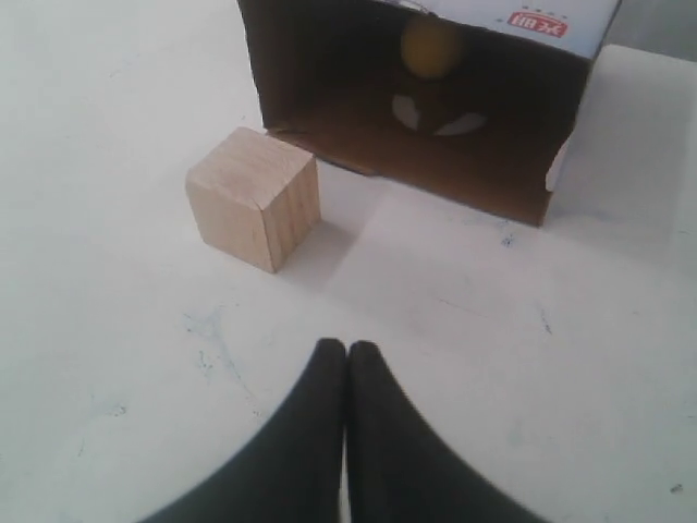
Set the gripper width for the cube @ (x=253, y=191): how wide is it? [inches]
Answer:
4 in
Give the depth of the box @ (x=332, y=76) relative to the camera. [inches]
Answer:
20 in
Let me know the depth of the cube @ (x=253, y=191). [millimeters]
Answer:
325 mm
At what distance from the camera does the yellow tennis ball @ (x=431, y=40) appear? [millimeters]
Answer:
478 mm
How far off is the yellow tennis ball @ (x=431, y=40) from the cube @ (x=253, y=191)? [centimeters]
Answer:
25 cm
